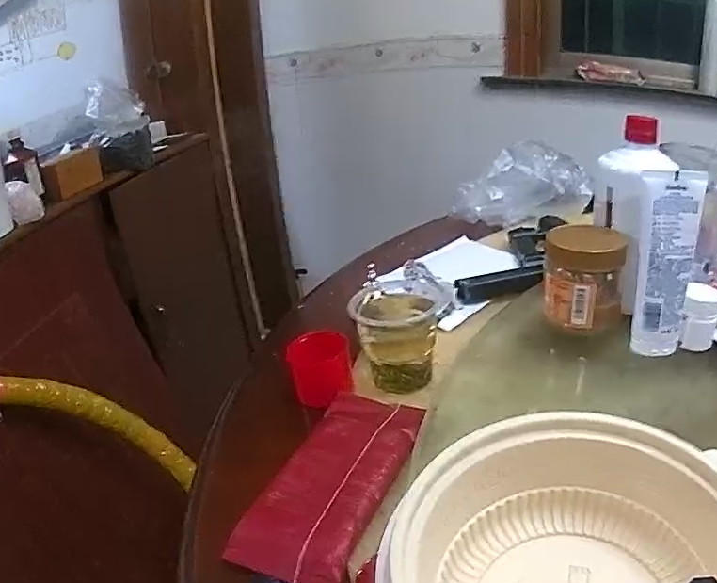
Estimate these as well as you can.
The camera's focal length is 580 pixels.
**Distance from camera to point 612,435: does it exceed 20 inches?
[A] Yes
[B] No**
[B] No

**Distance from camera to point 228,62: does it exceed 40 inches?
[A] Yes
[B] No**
[A] Yes

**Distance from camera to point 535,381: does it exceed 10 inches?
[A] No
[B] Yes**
[B] Yes

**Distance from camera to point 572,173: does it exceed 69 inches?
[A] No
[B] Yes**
[A] No

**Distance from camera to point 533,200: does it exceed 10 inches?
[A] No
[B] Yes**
[B] Yes

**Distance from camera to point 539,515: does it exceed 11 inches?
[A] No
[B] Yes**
[A] No

